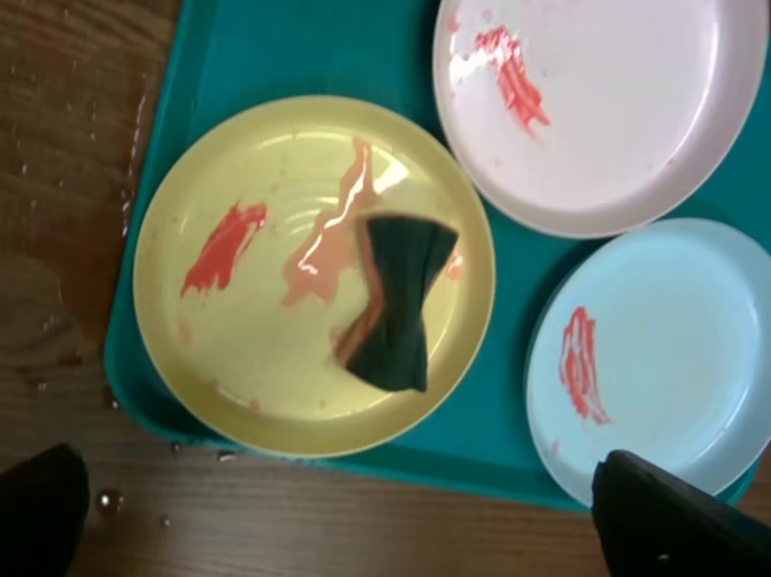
<question>how far in front of the tool tip is the sponge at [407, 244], along the approach
A) 381 mm
B) 175 mm</question>
<answer>B)</answer>
<question>Measure how far the teal tray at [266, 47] is from the gripper's fingertips.
A) 233 mm
B) 739 mm
C) 415 mm
D) 131 mm</question>
<answer>A)</answer>
<question>Please say if the sponge is on the left or right of the tool.
A) left
B) right</question>
<answer>B)</answer>
